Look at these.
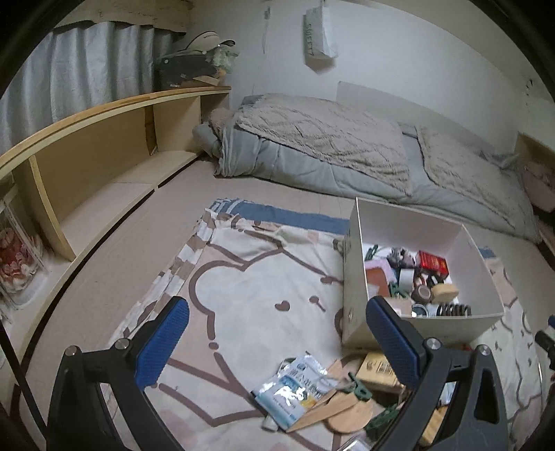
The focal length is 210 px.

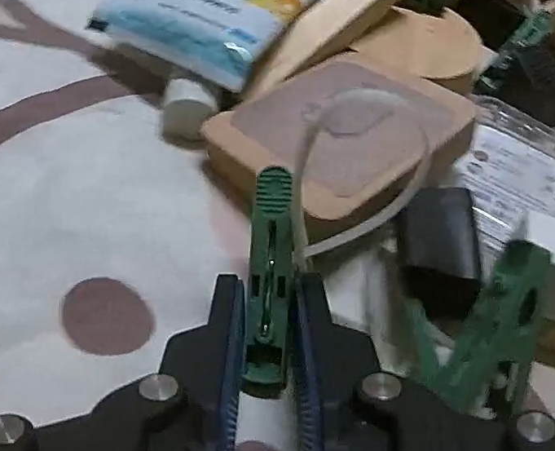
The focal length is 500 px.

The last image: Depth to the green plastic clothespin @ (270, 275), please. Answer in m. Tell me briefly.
The green plastic clothespin @ (270, 275) sits about 0.119 meters away.

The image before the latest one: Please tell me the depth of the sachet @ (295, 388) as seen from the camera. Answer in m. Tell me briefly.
Looks like 0.214 meters.

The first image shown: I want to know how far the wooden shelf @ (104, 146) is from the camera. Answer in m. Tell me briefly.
Roughly 0.530 meters from the viewpoint.

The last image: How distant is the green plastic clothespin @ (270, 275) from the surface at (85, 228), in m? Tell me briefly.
Roughly 0.057 meters in a straight line.

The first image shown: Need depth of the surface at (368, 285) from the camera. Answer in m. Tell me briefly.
Its depth is about 0.329 meters.

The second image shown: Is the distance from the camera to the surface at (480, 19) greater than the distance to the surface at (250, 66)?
Yes

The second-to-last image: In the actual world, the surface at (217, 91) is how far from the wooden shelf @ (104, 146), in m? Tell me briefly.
approx 0.564 meters

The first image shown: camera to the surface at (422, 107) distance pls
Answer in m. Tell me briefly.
Maybe 0.782 meters.

